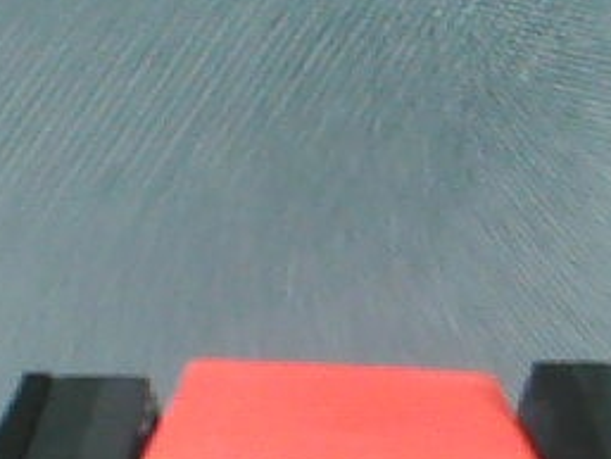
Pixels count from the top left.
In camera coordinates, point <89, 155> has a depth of nine inches.
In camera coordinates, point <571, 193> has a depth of nine inches.
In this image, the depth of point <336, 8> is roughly nine inches.
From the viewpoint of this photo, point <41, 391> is four inches away.
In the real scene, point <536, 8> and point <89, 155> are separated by four inches, point to point.
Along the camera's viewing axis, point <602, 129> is nine inches out.
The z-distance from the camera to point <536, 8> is nine inches.
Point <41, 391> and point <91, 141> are five inches apart.
